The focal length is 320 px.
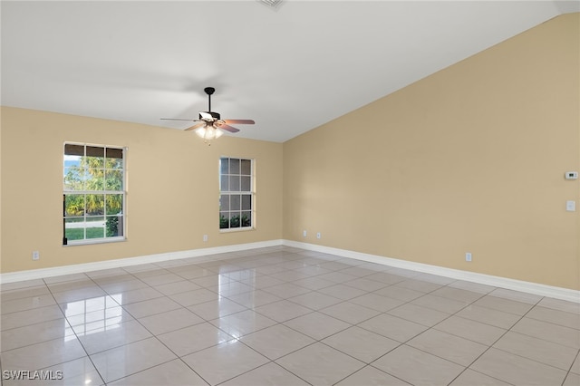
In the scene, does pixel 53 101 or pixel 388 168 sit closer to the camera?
pixel 53 101

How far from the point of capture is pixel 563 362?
2385 mm

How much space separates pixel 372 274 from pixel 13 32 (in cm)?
511

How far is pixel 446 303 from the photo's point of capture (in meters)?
3.66

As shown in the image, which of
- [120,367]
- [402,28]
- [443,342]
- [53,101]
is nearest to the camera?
[120,367]

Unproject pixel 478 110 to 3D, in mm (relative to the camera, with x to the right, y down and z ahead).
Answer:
(2638, -1158, 4441)

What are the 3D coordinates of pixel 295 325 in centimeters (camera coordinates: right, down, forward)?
(6, 126, 303)

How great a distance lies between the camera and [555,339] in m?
2.76

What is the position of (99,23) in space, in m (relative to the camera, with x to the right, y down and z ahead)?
(-1.77, -1.58, 2.96)

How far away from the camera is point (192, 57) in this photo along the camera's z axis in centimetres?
366

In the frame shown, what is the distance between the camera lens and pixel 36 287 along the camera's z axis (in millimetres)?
4133

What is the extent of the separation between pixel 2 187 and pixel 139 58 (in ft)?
8.91

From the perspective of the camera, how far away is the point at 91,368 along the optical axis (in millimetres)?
2273

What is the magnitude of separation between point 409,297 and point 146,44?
4105 millimetres

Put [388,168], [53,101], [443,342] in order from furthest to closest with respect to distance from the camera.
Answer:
[388,168]
[53,101]
[443,342]

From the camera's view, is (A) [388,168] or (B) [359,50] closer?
(B) [359,50]

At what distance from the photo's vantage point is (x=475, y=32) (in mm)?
3902

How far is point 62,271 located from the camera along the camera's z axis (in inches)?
187

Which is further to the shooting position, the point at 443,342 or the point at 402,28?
the point at 402,28

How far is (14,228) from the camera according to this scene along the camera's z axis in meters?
4.37

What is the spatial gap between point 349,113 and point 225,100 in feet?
7.99

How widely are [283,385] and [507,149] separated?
4035 millimetres

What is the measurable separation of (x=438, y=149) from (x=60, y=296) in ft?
18.0
